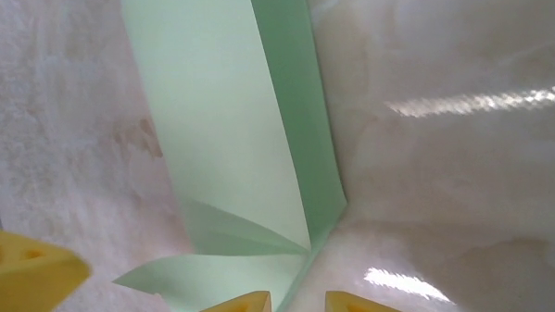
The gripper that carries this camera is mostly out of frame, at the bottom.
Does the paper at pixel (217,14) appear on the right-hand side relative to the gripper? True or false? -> false
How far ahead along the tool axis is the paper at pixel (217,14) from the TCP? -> 0.068 metres
